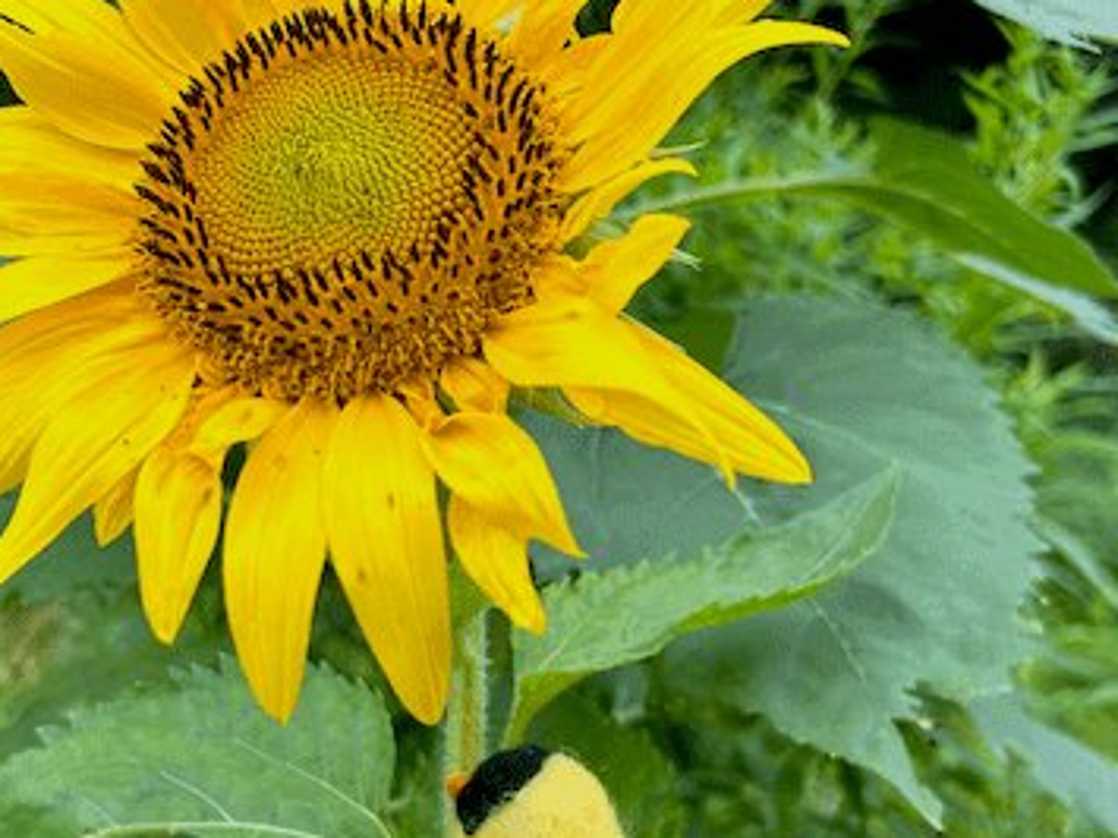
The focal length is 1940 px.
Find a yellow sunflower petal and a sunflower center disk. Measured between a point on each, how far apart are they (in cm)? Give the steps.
Yellow sunflower petal: pixel (392, 546), depth ≈ 40.0 cm
Sunflower center disk: pixel (347, 200), depth ≈ 43.3 cm
Offset across the image ≈ 7.8 cm
Depth offset = 43.3 - 40.0 = 3.3 cm
Total distance = sqrt(offset across the image^2 + depth offset^2) = sqrt(7.8^2 + 3.3^2) = 8.5 cm
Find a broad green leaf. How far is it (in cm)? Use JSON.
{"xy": [848, 442], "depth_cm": 57.4}
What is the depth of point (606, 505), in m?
0.556
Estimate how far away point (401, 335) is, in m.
0.422
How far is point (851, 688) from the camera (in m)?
0.500
